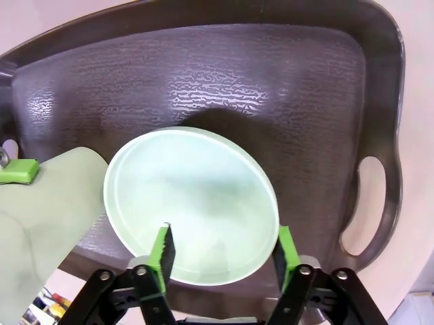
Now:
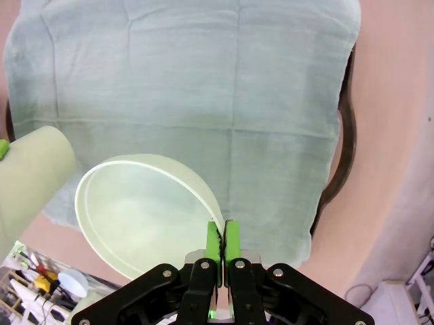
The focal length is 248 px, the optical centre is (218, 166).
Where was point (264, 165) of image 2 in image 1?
hidden
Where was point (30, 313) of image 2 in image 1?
out of view
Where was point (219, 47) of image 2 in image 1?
[219, 81]
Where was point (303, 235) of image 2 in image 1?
hidden
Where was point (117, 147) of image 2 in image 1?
hidden
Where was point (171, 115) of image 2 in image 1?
hidden
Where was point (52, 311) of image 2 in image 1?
out of view
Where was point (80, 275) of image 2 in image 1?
hidden
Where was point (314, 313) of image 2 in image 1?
on the gripper
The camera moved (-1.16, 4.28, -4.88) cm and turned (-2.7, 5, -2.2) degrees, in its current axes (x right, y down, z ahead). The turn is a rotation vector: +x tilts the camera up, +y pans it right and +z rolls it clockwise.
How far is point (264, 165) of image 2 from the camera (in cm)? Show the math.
In image 1: hidden, so can't triangulate
Depth ~ 24.8 cm
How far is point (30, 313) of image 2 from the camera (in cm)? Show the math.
In image 1: out of view, so can't triangulate
Depth ~ 86.0 cm
